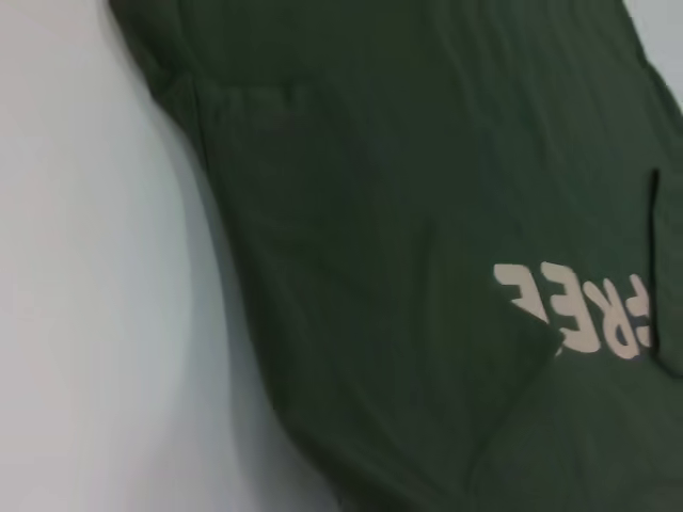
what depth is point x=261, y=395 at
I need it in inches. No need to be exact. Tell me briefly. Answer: Point x=261, y=395 sits 9 in from the camera.
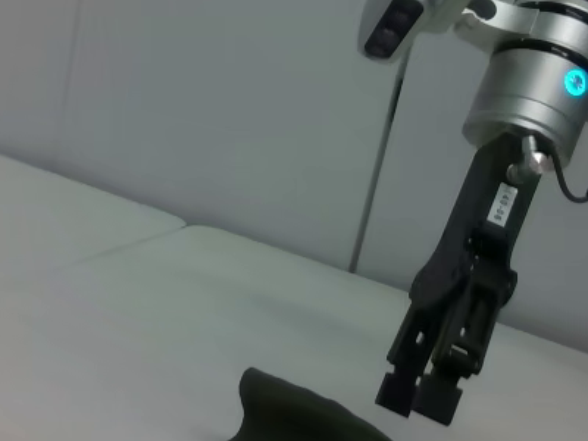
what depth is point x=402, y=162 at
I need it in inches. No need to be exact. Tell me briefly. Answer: Point x=402, y=162 sits 33 in from the camera.
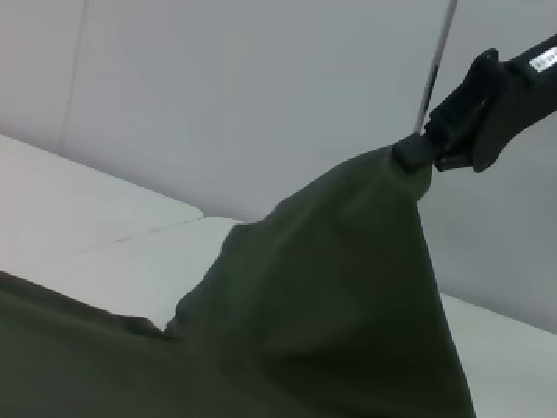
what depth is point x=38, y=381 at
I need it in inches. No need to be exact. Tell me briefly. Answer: Point x=38, y=381 sits 20 in from the camera.
